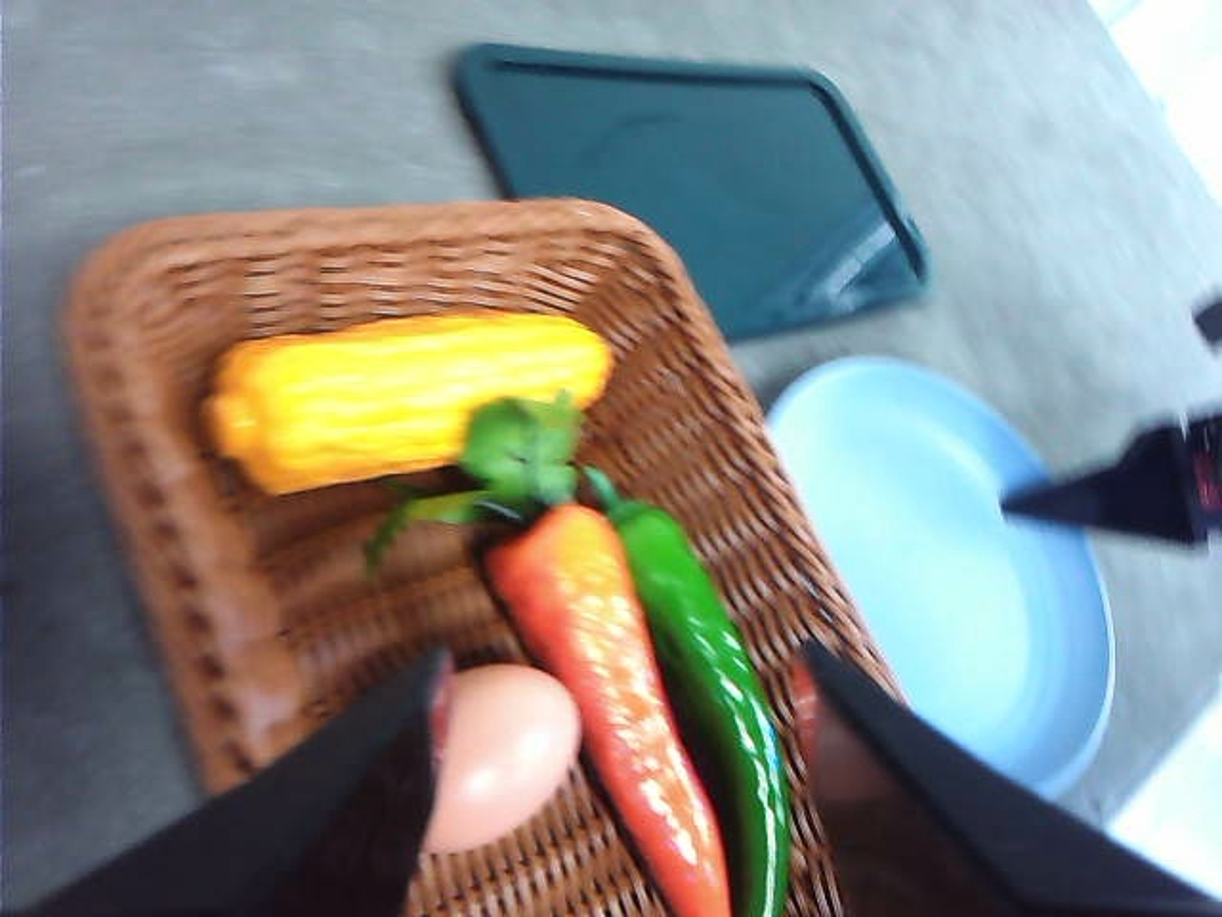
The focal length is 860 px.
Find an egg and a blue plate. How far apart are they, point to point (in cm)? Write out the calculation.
Egg: at (510, 740), depth ≈ 23.4 cm
Blue plate: at (982, 602), depth ≈ 42.8 cm
Gap in the image plane ≈ 20.4 cm
Depth gap = 42.8 − 23.4 = 19.4 cm
Straight-line distance = √(gap in the image plane² + depth gap²) = √(20.4² + 19.4²) = 28.2 cm
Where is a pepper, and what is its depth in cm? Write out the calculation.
Location: (562, 577)
Edges: (535, 525), (727, 875)
Apparent size = √((727 − 535)² + (875 − 525)²) = 399 px
True size ≈ 12.2 cm
Distance from the camera = focal length × true size ÷ apparent size = 860 × 12.2 ÷ 399 = 26.3 cm
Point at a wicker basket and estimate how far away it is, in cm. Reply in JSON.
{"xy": [205, 553], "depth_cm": 19.8}
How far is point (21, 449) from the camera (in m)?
0.25
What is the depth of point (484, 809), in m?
0.23
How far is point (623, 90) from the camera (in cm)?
44.6
